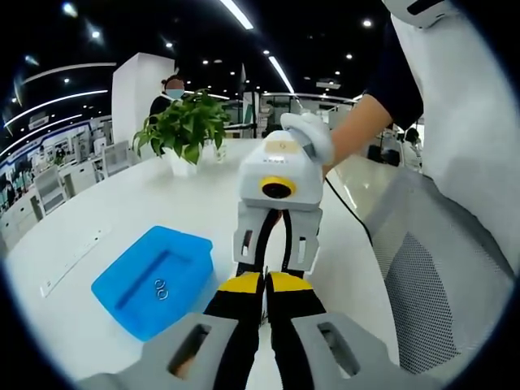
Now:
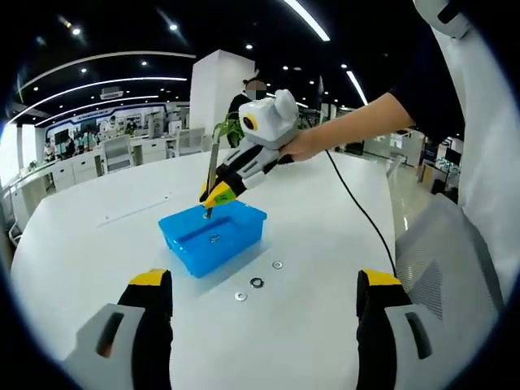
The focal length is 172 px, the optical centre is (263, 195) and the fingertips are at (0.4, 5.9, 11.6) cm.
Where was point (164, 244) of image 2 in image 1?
[107, 313]
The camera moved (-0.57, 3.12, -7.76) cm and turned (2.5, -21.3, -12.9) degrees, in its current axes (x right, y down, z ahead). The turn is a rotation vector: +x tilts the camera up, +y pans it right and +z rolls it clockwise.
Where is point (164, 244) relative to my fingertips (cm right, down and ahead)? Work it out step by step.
In image 1: (107, 313)
Lens distortion: too large to triangulate
Estimated depth ≈ 27.9 cm
Right of the camera ≈ -18.9 cm
Down from the camera ≈ 9.5 cm
From the fingertips = (right, down, depth) - fingertips = (-18.9, 9.5, 27.9) - (0.4, 5.9, 11.6) = (-19.3, 3.6, 16.3) cm
Between the fingers? no
